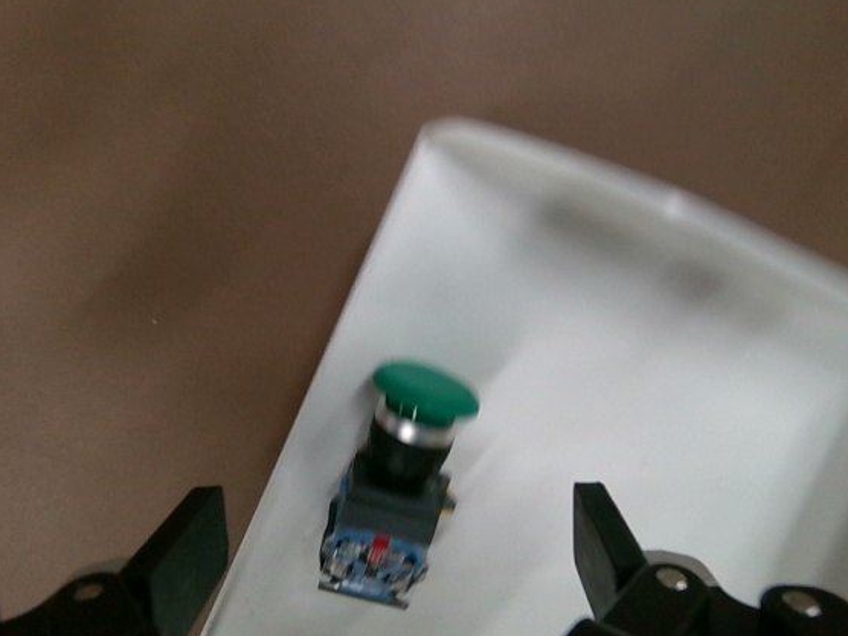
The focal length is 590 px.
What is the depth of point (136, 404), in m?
0.29
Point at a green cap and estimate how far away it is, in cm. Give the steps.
Location: (423, 394)
Edges: (374, 376), (475, 413)
Size in pixels = √((475 − 374)² + (413 − 376)²) = 108 px
Physical size ≈ 4.6 cm
Depth = focal length × physical size / size in pixels = 590 × 4.6 / 108 = 25.1 cm
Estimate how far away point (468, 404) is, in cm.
25.4
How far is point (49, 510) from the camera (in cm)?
29.1
